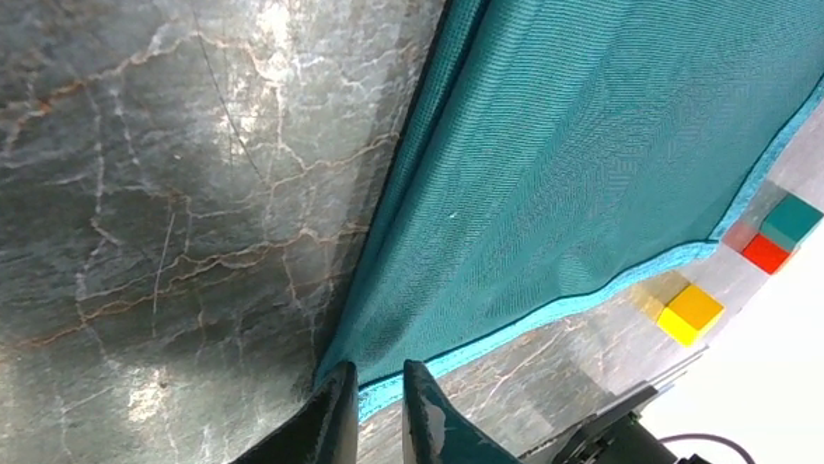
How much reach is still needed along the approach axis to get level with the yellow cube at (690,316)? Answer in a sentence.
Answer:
Along where the gripper points, the separation between its tips and the yellow cube at (690,316) is 15.1 cm.
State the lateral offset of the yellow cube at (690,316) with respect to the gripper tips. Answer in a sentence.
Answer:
Measured left/right from the fingertips, the yellow cube at (690,316) sits 19.7 cm to the right.
